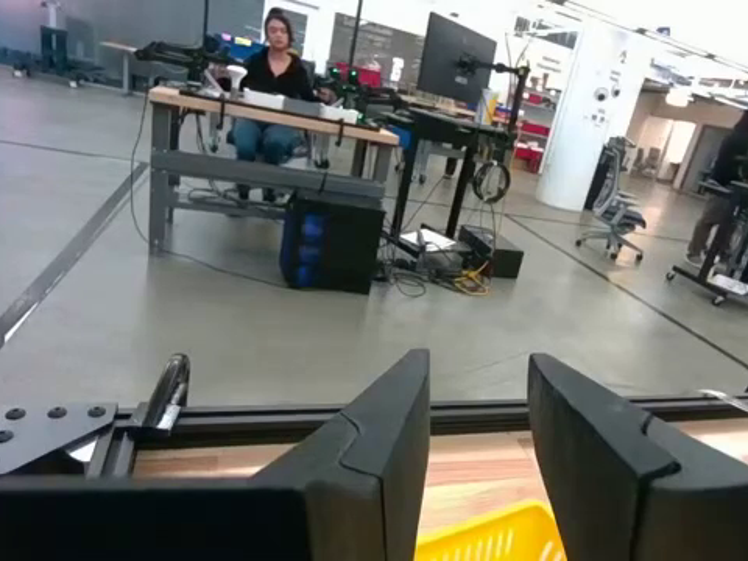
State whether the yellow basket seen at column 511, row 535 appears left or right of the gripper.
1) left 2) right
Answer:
2
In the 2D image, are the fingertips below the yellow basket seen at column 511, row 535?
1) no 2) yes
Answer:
1
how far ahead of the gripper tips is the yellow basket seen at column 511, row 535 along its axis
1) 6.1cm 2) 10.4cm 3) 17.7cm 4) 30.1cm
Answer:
2
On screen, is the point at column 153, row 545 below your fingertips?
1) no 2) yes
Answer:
2
